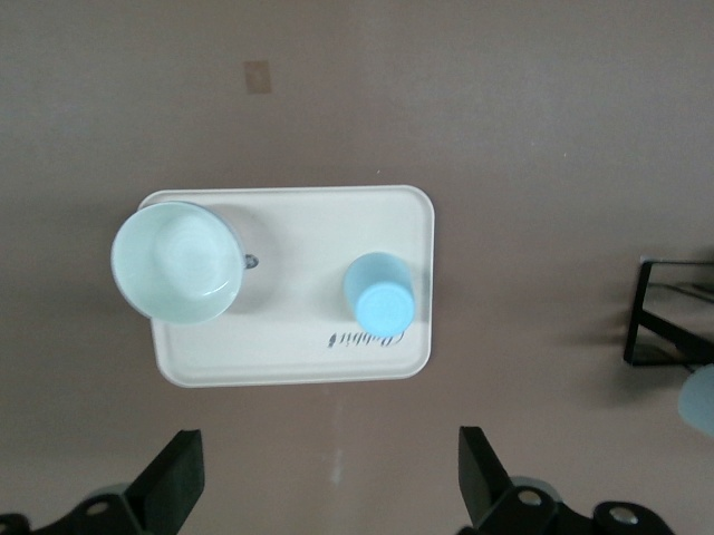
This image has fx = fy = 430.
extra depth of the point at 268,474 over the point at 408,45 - 11.8 cm.
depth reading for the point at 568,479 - 56.9 cm.
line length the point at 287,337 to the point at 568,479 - 42.0 cm.
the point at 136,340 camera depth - 47.6 cm.
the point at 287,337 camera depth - 48.7 cm.
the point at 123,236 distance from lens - 39.5 cm.
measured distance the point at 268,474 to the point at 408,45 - 51.1 cm.
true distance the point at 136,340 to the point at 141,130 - 22.4 cm.
